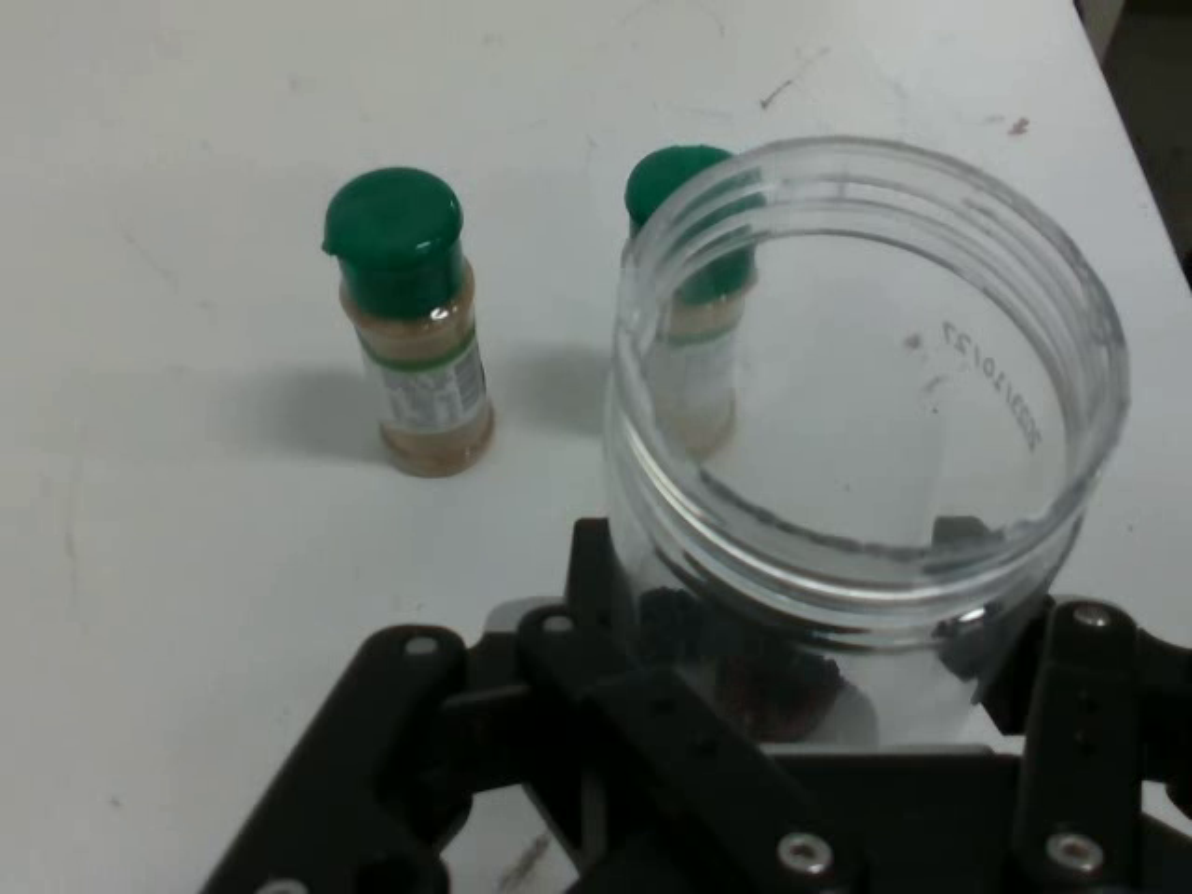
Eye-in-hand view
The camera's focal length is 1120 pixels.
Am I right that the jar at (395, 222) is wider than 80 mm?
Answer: no
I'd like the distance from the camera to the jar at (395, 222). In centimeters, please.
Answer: 29.5 cm
